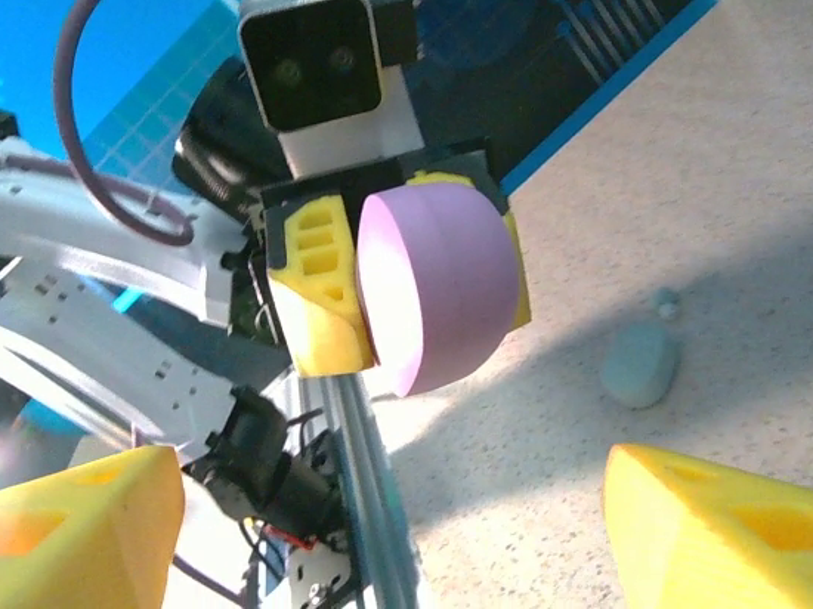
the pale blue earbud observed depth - 15.0 in
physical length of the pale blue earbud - 2.5 in
